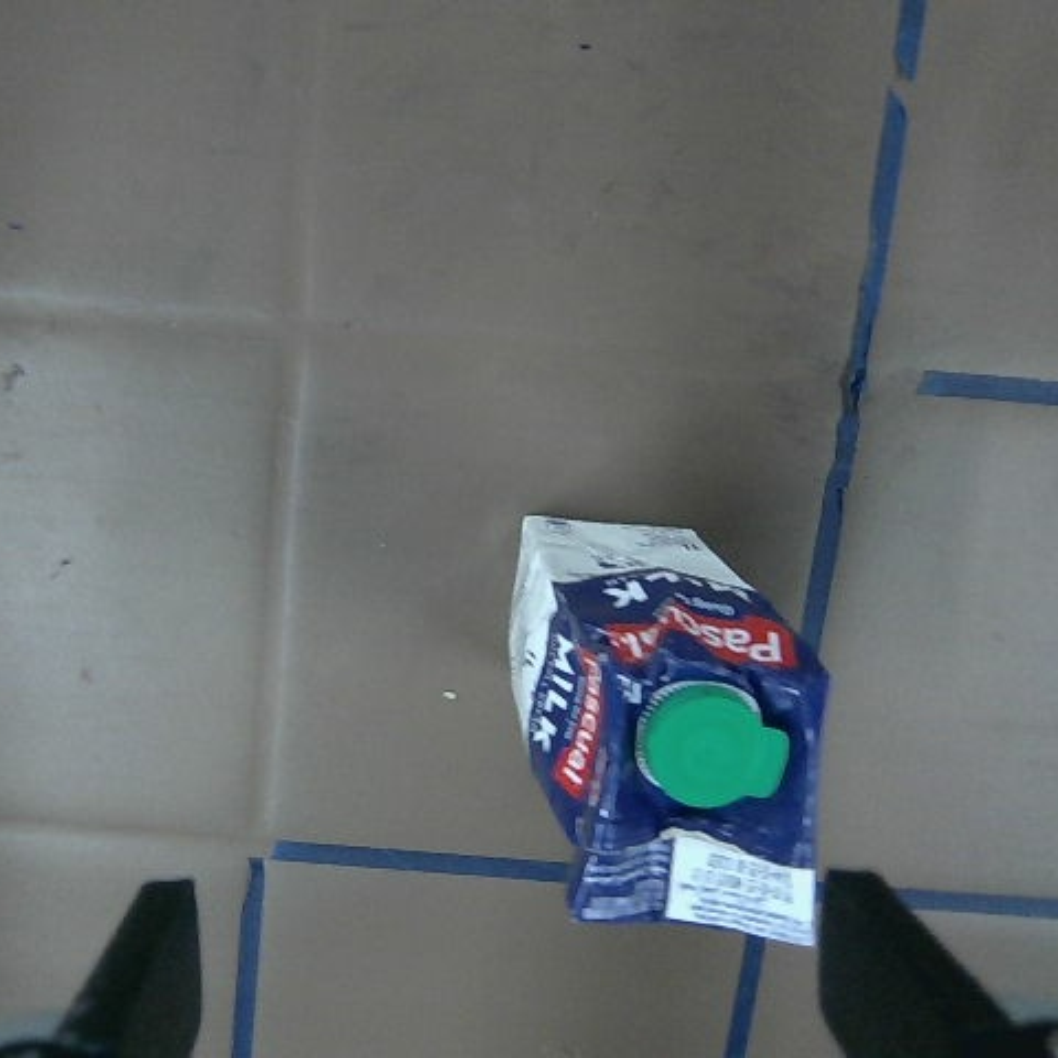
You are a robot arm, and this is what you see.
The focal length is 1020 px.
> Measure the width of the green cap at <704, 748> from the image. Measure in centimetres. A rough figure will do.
Roughly 4 cm.
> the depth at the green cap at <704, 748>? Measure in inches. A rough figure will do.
Roughly 10 in.
